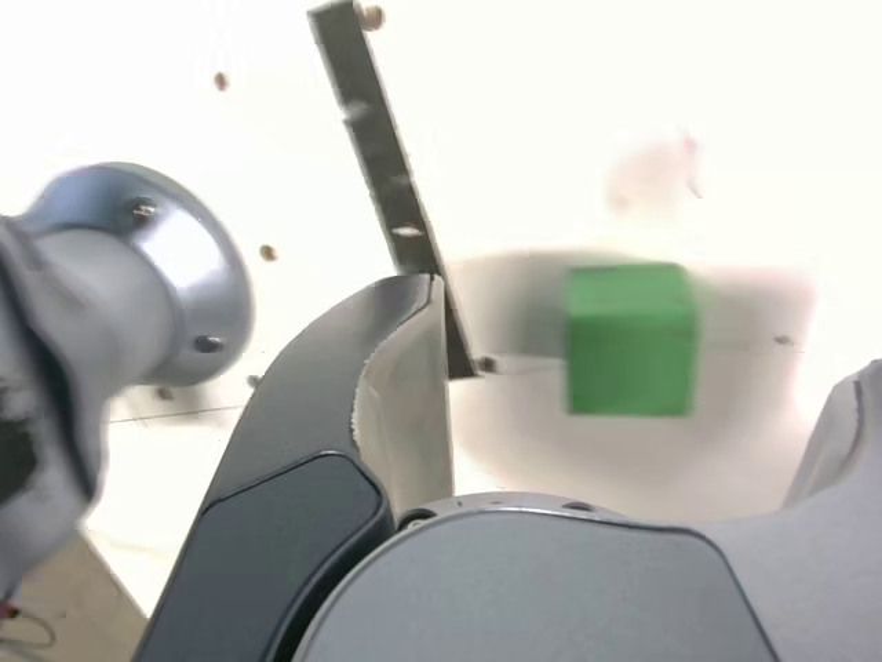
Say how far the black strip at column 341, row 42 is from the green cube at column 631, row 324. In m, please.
0.135
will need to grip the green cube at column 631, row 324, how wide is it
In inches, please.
1.5
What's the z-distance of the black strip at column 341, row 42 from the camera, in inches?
7.2
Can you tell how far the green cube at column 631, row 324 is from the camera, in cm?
16.5
